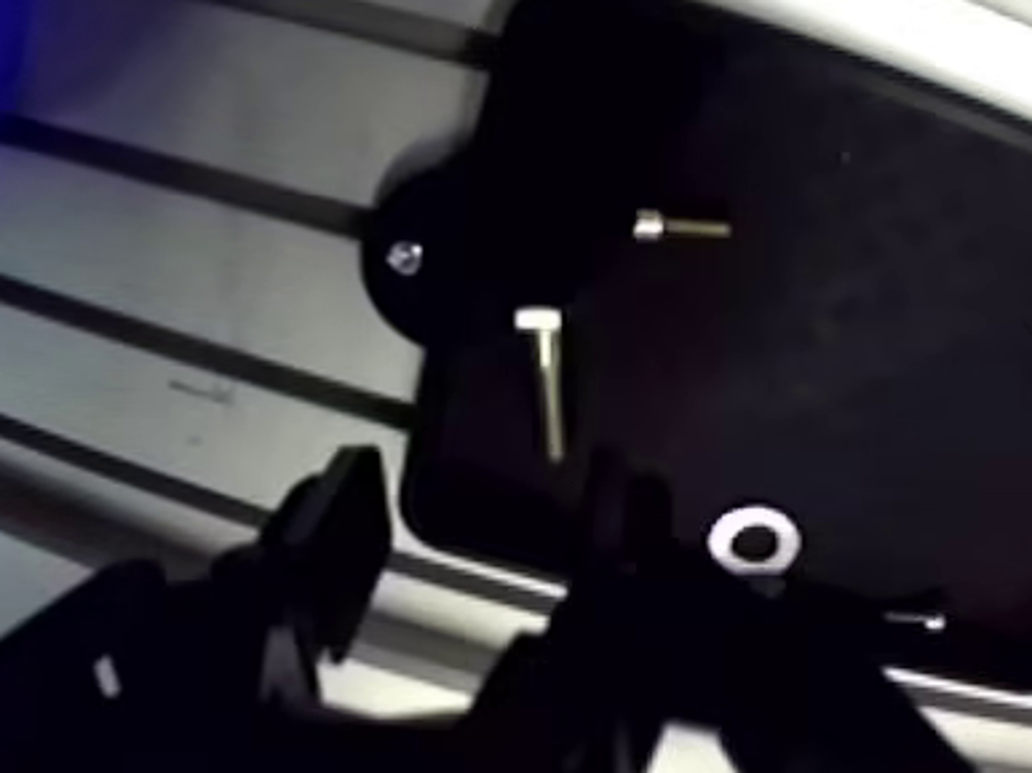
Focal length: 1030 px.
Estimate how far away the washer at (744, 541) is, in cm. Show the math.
True span: about 2.5 cm
Opposite edges: (707, 541), (800, 541)
Span in pixels = 800 - 707 = 93 px
Distance from the camera = focal length * true span / span in pixels = 1030 * 2.5 / 93 = 27.7 cm
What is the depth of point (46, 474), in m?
0.285
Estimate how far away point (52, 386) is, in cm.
26.7
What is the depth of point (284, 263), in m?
0.247
